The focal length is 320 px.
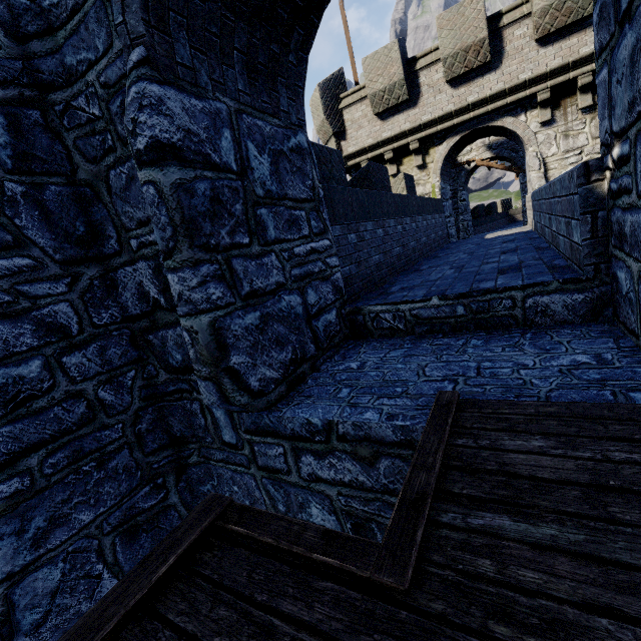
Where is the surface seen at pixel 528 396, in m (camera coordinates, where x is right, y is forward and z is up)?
(1.45, 2.23, -0.53)

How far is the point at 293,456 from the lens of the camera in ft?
9.63

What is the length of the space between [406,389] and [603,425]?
1.29 m

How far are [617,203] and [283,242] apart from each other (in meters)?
2.87

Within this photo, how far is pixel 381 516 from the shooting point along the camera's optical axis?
104 inches

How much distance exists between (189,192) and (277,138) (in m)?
1.54

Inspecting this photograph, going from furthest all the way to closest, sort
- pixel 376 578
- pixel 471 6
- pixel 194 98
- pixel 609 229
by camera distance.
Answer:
pixel 471 6 → pixel 609 229 → pixel 194 98 → pixel 376 578

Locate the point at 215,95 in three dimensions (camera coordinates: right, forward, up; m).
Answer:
(-0.91, 2.78, 1.95)

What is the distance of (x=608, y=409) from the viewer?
1880 millimetres

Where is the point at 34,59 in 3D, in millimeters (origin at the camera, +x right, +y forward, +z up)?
(-2596, 2910, 2369)

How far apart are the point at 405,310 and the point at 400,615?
10.5 ft

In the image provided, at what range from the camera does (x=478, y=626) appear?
3.40 ft

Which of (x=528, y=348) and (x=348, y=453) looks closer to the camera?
(x=348, y=453)

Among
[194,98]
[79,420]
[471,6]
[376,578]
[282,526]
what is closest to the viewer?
[376,578]

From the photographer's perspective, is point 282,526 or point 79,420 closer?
point 282,526

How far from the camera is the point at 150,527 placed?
11.6 ft

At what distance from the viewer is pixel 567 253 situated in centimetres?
386

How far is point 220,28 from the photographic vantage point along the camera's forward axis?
9.02ft

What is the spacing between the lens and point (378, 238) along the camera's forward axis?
5.93 metres

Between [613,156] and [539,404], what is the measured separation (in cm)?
206

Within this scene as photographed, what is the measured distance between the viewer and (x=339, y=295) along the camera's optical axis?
4336mm

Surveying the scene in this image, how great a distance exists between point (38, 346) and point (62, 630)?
2507mm

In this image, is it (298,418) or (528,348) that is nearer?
(298,418)
